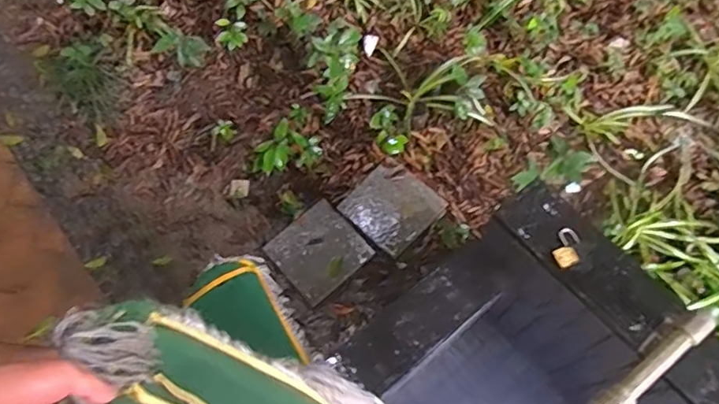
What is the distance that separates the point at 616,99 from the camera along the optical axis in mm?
1422

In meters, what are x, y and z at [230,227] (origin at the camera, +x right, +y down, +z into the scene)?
(-0.316, 0.064, 1.366)

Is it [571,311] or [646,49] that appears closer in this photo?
[571,311]

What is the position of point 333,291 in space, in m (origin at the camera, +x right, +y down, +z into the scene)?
(-0.061, 0.208, 1.287)

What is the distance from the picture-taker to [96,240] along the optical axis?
53.70 inches

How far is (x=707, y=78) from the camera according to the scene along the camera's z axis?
4.563 ft

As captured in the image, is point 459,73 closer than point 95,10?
Yes

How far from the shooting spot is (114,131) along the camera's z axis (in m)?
1.46

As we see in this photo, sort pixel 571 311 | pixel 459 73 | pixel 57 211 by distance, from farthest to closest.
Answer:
pixel 57 211 → pixel 459 73 → pixel 571 311

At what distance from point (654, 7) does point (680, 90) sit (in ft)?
0.85

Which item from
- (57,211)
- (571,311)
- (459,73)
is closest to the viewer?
(571,311)

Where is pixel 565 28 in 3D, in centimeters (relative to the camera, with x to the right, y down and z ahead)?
(55.5, -46.7, 148.3)

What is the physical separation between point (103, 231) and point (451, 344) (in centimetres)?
88.2

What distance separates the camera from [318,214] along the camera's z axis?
4.429 feet

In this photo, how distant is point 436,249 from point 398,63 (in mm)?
512

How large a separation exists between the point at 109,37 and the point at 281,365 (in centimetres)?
120.9

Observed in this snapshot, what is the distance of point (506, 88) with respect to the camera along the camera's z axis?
1.43 m

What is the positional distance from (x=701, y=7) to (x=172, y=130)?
147.0 centimetres

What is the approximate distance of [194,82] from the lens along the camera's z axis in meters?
1.49

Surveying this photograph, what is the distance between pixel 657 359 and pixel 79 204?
1.30m

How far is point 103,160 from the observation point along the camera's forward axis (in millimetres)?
1433

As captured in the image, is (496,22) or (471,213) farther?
(496,22)

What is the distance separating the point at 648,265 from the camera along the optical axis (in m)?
1.23
